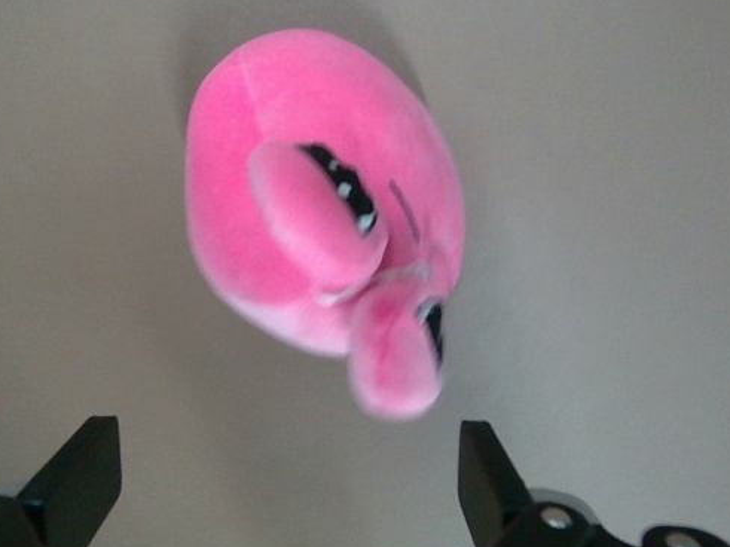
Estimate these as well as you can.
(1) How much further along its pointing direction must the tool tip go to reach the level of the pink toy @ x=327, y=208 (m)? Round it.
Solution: 0.03
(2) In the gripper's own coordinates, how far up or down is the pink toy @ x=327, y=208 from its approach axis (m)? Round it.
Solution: up: 0.07
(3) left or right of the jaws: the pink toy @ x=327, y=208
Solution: right
